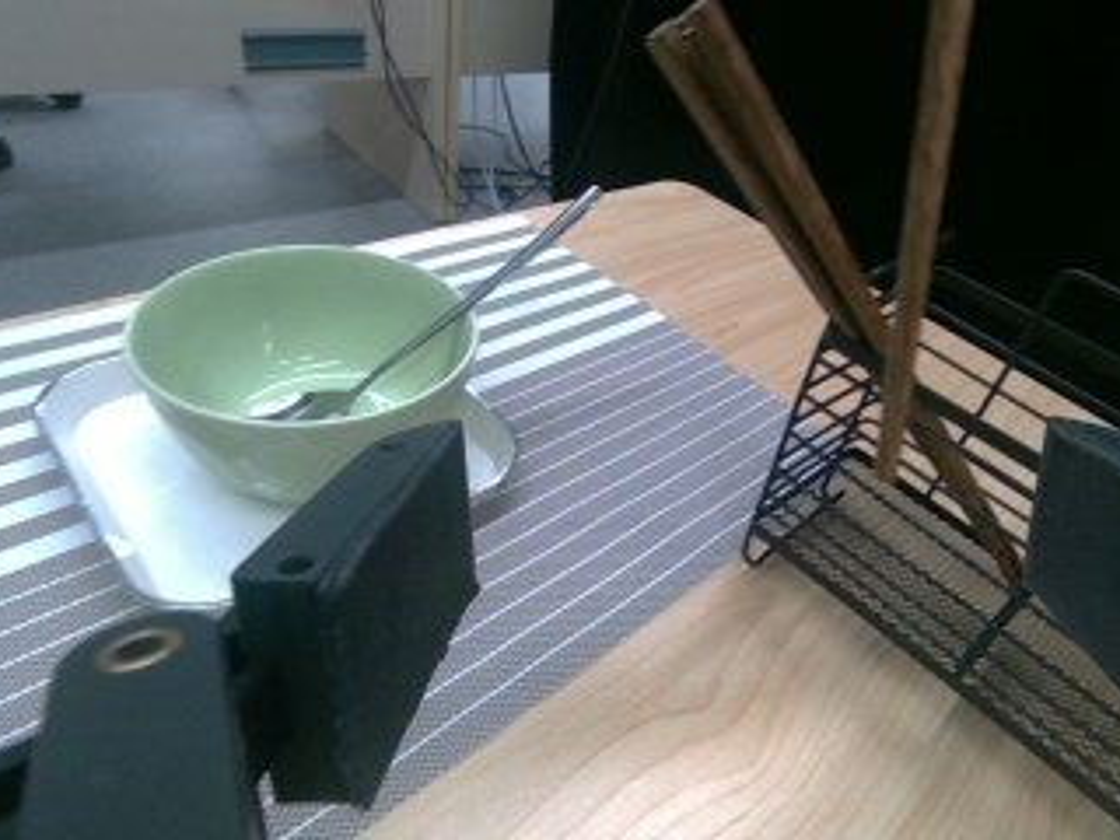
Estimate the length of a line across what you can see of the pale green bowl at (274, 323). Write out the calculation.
Physical size: about 12.0 cm
Edge pixels: (169, 425), (437, 279)
Apparent size = sqrt((437 - 169)^2 + (425 - 279)^2) = 305 px
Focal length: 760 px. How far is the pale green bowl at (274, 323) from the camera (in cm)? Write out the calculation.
Depth = focal length * physical size / apparent size = 760 * 12.0 / 305 = 29.9 cm
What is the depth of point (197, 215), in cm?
150.3
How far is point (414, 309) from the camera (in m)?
0.335
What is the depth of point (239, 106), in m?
1.927
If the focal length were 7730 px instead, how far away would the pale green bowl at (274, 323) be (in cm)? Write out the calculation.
Depth = focal length * physical size / apparent size = 7730 * 12.0 / 305 = 304.1 cm
